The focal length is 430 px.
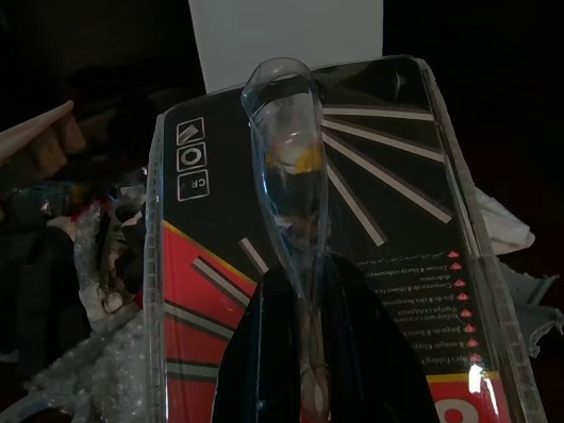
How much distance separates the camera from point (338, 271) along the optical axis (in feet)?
0.318

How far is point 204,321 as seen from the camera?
0.119 m

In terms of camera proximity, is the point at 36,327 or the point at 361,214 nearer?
the point at 361,214

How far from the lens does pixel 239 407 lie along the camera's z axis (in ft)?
0.224

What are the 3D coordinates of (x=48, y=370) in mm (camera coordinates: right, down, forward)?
(-151, 103, 275)

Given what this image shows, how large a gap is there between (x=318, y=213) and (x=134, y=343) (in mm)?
179

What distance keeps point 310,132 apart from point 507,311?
73 millimetres

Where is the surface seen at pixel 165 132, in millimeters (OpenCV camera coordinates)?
(-42, -29, 155)

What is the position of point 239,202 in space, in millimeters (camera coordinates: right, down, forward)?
(-13, -3, 134)

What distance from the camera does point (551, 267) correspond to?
35.7 centimetres

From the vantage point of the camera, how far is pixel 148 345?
12.3 cm

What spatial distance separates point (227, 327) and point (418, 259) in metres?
0.055

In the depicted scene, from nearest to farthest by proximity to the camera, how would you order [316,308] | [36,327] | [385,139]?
[316,308] → [385,139] → [36,327]

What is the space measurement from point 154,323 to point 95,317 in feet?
0.588

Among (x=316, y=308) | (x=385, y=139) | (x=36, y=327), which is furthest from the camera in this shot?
(x=36, y=327)

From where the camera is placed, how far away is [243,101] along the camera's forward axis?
0.501 feet

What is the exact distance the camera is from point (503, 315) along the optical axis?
11.2cm

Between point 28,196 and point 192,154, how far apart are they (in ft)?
1.193

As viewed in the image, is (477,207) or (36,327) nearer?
(477,207)

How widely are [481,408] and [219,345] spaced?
65 millimetres

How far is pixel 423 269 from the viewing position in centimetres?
11.9

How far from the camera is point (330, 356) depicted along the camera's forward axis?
8.4cm

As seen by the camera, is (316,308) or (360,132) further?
(360,132)
